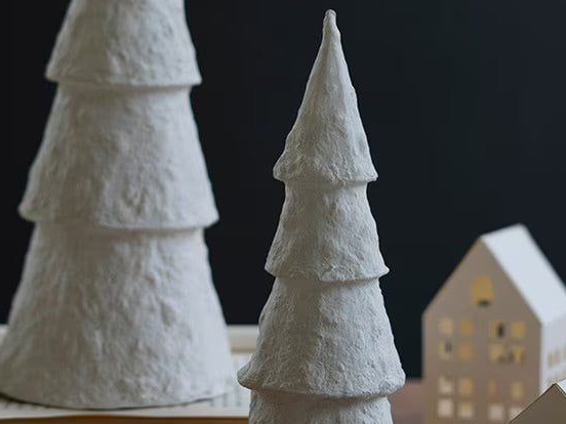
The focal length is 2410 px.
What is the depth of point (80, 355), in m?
0.99
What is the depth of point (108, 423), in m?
0.98
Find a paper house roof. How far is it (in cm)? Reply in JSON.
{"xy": [528, 271], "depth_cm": 107.7}
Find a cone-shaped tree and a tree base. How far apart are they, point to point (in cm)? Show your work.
Cone-shaped tree: at (118, 162), depth ≈ 99.8 cm
Tree base: at (114, 322), depth ≈ 99.1 cm
Difference across the image ≈ 6.5 cm
Depth difference = 99.8 - 99.1 = 0.7 cm
Total distance = √(difference across the image² + depth difference²) = √(6.5² + 0.7²) = 6.5 cm
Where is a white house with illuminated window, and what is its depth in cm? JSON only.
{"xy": [496, 335], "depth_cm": 106.4}
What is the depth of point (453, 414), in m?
1.08
